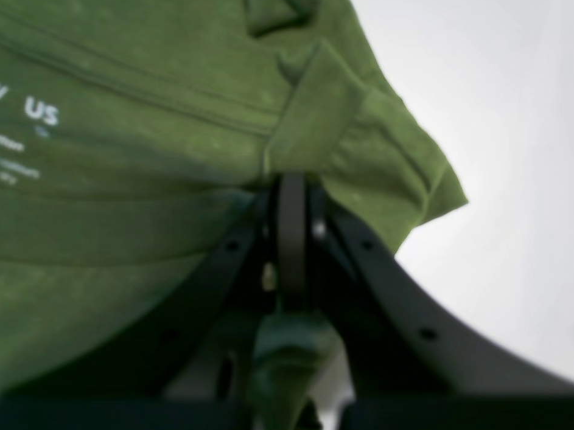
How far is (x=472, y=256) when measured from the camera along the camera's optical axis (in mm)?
124

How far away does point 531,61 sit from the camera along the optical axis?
0.375ft

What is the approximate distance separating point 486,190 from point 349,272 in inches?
3.02

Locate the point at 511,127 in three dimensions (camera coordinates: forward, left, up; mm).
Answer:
(118, -82, 32)

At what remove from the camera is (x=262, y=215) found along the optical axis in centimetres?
9.7

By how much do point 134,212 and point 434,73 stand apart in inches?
4.62

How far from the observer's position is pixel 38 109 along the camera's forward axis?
0.371ft

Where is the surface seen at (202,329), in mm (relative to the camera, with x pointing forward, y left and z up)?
(60, 15, -20)

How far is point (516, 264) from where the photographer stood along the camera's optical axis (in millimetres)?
124

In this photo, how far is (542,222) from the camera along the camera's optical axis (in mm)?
122

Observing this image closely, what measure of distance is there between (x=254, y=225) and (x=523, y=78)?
0.11m

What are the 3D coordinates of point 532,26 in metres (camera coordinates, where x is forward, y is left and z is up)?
(0.112, -0.086, 0.066)

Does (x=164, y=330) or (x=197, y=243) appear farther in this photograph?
(x=197, y=243)

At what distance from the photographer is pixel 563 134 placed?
0.387ft

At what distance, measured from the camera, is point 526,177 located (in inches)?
4.74

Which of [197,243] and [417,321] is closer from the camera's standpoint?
[417,321]

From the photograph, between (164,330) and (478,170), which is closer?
(164,330)

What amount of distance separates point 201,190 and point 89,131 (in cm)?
4.1

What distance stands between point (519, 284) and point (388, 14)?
0.365 feet

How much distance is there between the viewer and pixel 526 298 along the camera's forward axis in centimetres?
12.6
